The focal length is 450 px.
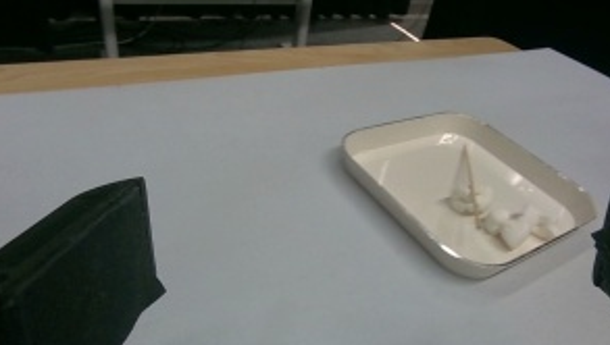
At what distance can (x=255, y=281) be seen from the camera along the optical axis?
24.3 centimetres

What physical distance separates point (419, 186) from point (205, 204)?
0.503 ft

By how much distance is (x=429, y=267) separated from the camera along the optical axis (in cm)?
26.7

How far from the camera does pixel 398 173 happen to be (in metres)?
0.339

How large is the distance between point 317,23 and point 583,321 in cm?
232.0

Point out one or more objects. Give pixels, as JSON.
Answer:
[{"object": "tray", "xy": [363, 158]}]

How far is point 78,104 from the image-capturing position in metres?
0.360

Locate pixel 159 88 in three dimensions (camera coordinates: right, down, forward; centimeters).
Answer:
(-12.5, -7.2, 39.7)

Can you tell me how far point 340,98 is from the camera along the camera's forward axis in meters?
0.427

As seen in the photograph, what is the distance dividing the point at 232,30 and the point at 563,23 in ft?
4.867

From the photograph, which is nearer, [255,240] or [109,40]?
[255,240]

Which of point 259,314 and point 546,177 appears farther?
point 546,177

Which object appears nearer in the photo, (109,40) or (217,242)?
(217,242)

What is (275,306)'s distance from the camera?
0.232 metres

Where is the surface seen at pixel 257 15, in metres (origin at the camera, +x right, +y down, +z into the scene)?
(-0.229, -0.759, 2.209)

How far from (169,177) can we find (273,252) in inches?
3.67

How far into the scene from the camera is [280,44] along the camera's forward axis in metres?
2.055

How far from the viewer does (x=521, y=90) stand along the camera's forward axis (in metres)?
0.510
